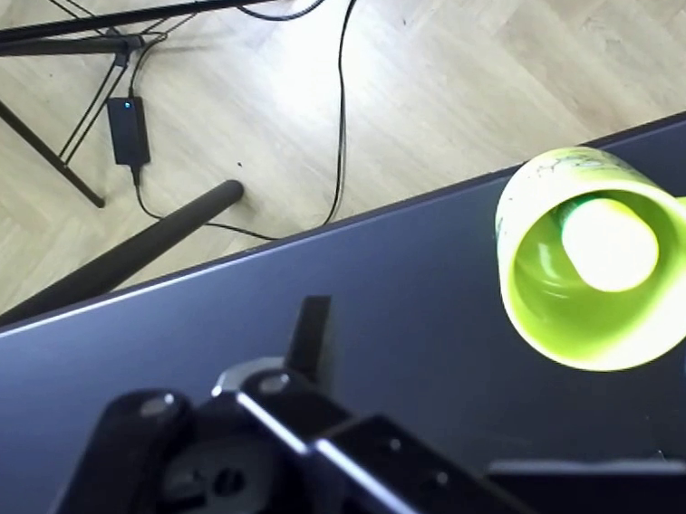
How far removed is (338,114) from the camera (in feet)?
3.700

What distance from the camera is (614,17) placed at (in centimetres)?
99.5

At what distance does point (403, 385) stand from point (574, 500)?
33.2 cm

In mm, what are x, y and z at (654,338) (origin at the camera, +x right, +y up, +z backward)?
(136, -36, -282)

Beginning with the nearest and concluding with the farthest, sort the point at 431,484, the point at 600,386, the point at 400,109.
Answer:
the point at 431,484, the point at 600,386, the point at 400,109

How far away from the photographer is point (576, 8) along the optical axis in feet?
3.289

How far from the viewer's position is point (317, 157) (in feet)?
3.797

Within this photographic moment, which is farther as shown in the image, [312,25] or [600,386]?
[312,25]

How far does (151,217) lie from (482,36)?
26.53 inches

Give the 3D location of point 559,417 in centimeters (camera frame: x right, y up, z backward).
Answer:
(13.4, -10.0, -40.5)

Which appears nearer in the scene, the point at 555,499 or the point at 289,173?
the point at 555,499

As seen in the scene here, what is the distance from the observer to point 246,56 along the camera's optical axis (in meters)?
1.130

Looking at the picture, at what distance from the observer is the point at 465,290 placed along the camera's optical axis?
390 mm

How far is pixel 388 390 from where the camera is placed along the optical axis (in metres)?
0.420

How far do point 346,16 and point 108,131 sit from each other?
478 millimetres

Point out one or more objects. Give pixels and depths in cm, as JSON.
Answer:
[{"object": "glue stick", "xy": [611, 247], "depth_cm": 24.2}, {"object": "mug", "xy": [579, 326], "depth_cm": 30.5}]

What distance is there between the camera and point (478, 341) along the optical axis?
39.8cm

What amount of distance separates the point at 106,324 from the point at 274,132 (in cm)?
76.4
